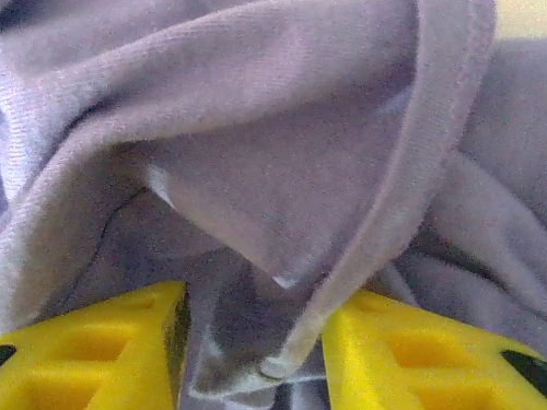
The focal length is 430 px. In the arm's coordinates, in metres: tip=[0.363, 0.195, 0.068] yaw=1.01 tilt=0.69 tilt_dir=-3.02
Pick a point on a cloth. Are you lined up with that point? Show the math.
Cloth: at (137, 110)
Spot straight below the gripper: (256, 303)
Offset right in the picture ≈ -0.006 m
Offset up in the picture ≈ 0.039 m
Picture right, in the arm's axes = (cos(yaw), sin(yaw)) = (cos(1.01), sin(1.01)) = (0.532, 0.847)
Picture up, in the arm's axes = (-sin(yaw), cos(yaw)) = (-0.847, 0.532)
Move = offset right × picture right + offset up × picture up = -0.006 × (0.532, 0.847) + 0.039 × (-0.847, 0.532) = (-0.036, 0.016) m
New position = tip + move = (0.363, 0.195) + (-0.036, 0.016) = (0.327, 0.211) m
Distance to move = √((-0.036)² + 0.016²) = 0.039 m
Lined up (within 0.02 m)? 0.039 ≥ 0.02, so no
